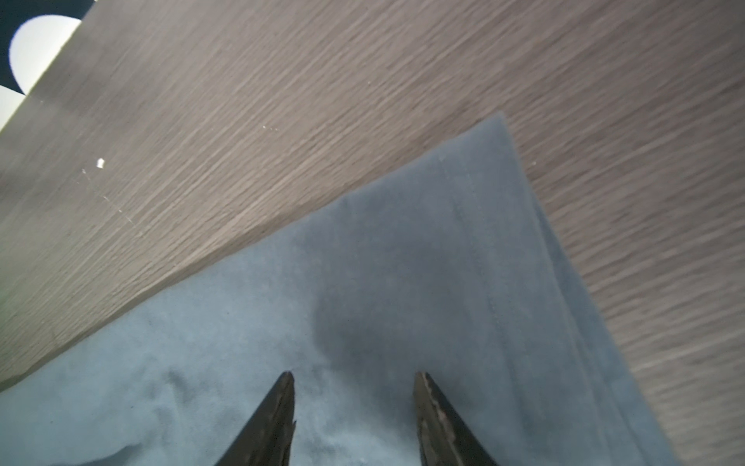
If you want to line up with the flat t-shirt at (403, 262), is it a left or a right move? Confirmed: right.
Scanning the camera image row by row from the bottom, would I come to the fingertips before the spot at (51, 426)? No.
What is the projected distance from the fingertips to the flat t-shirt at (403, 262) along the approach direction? That'd be 1.3 inches.
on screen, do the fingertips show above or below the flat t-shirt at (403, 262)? The fingertips appear below the flat t-shirt at (403, 262) in the shot.
